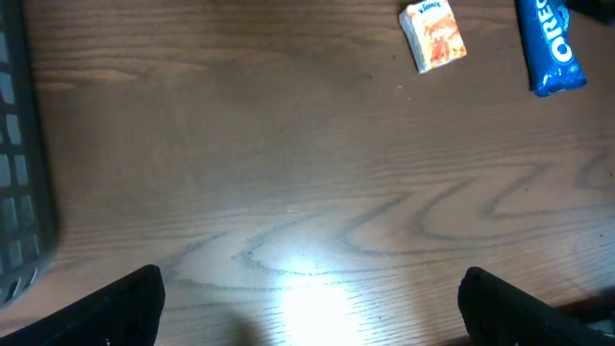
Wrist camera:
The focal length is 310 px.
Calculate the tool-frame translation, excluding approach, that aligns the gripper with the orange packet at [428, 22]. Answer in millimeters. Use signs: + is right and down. (130, -72)
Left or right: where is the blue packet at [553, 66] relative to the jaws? right
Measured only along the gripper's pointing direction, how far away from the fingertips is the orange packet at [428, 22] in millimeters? 310
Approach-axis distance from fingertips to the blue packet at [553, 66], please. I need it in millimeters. 318
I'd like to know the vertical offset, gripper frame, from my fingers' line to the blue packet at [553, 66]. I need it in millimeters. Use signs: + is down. -25
